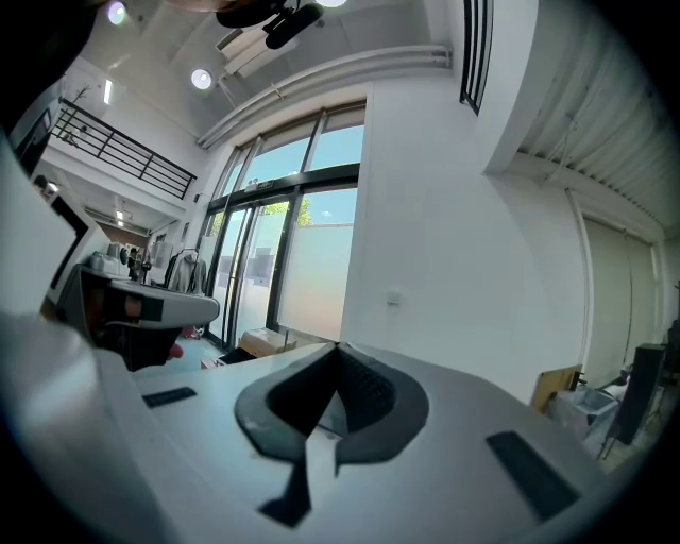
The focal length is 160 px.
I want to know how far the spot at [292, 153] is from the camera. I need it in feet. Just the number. 7.6
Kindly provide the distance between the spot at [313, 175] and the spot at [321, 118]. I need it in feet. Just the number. 4.9
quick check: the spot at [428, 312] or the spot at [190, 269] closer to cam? spot at [428, 312]
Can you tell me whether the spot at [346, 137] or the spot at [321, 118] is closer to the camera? spot at [346, 137]
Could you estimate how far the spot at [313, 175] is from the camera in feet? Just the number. 6.3
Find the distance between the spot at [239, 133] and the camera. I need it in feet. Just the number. 9.2
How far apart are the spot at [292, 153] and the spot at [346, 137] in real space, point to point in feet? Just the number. 3.2
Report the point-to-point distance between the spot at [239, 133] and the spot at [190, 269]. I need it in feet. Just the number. 11.0
